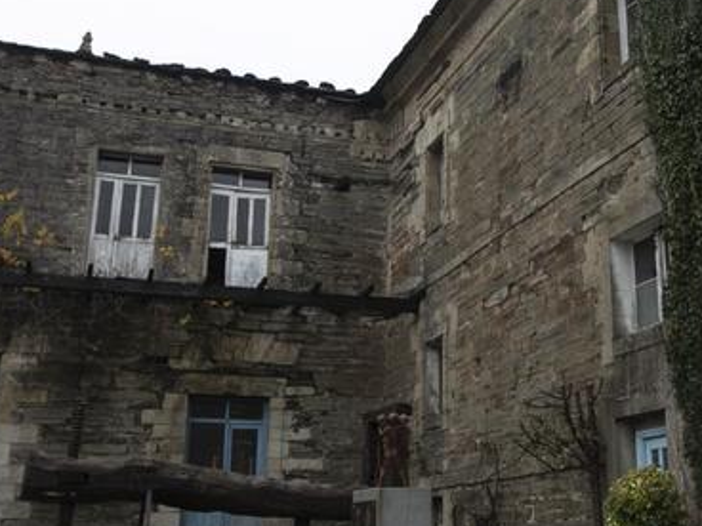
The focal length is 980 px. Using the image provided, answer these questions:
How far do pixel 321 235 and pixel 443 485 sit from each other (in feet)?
18.0

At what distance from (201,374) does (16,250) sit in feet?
10.9

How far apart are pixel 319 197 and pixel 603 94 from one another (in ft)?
26.5

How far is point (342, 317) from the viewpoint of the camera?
659 inches

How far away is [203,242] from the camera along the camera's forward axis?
55.3 ft

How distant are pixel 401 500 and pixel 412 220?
31.4 ft

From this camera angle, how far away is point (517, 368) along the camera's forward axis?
11.5 meters

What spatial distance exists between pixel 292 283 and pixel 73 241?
11.1 ft

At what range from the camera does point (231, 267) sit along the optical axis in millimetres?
17111

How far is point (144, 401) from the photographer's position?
1578 centimetres

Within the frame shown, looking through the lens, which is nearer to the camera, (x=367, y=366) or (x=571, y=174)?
(x=571, y=174)

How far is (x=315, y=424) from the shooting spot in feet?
53.7

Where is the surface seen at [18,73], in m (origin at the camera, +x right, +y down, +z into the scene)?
(-5.08, -3.07, 16.79)

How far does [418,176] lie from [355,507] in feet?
29.9

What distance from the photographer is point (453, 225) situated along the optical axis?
14.2 meters

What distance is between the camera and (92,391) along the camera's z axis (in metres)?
15.6

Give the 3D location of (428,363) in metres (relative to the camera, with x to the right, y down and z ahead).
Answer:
(1.25, 1.48, 14.94)

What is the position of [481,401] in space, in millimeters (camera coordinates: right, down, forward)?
(1728, 1740, 12538)

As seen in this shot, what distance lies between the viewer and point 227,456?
16126 mm
